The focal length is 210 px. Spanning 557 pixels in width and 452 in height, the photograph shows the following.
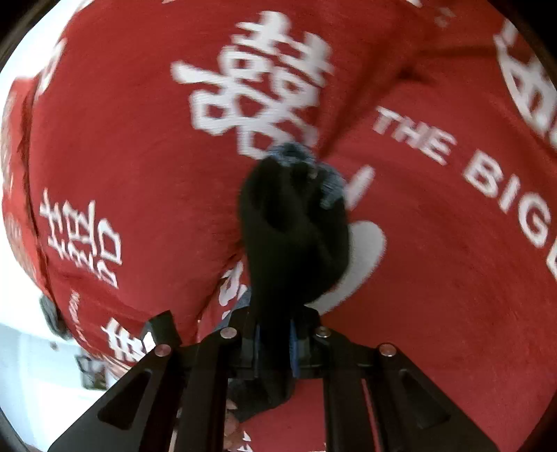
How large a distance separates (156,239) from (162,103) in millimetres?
214

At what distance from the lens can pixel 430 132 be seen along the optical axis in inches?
5.83

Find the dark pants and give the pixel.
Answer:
[292,236]

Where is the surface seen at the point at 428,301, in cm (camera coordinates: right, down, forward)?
(11.3, 4.7, 12.2)

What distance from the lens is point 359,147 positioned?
8.53 inches

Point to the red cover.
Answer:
(121,156)

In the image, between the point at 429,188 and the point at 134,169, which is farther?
the point at 134,169

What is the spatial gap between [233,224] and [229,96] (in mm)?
182

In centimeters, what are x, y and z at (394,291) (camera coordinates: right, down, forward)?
(9.6, 4.3, 14.9)

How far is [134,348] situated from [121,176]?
66.1 cm

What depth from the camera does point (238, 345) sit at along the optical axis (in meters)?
0.073

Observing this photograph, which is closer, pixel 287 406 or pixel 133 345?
pixel 287 406

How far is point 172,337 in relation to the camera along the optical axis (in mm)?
178

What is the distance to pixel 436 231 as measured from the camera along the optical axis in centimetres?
13.0

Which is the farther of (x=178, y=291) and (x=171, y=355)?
(x=178, y=291)

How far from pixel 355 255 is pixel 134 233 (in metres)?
0.340

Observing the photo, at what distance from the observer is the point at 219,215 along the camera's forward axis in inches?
11.82

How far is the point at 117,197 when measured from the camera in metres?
0.277

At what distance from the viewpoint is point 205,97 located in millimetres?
203
